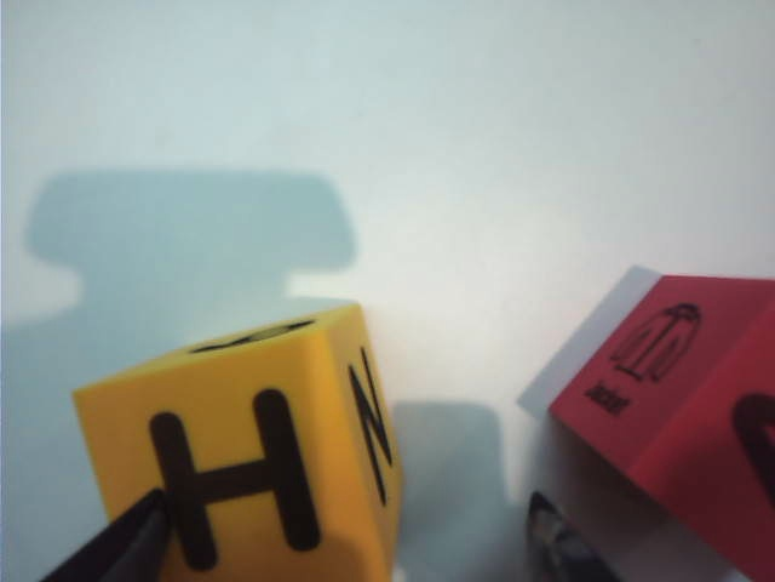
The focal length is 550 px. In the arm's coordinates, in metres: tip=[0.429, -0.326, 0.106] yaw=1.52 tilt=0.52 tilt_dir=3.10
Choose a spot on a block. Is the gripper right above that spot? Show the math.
Block: pixel (671, 400)
Going straight down, the gripper lands at: (346, 501)
Gap right in the image ≈ 0.064 m
Gap up in the image ≈ 0.017 m
Image right, in the arm's axes = (cos(yaw), sin(yaw)) = (cos(1.52), sin(1.52)) = (0.051, 0.999)
Image up, in the arm's axes = (-sin(yaw), cos(yaw)) = (-0.999, 0.051)
Move = gap right × image right + gap up × image up = 0.064 × (0.051, 0.999) + 0.017 × (-0.999, 0.051) = (-0.014, 0.065) m
New position = tip + move = (0.429, -0.326) + (-0.014, 0.065) = (0.415, -0.261) m
Length of the move = √((-0.014)² + 0.065²) = 0.066 m
Lined up (within 0.02 m)? 0.066 ≥ 0.02, so no
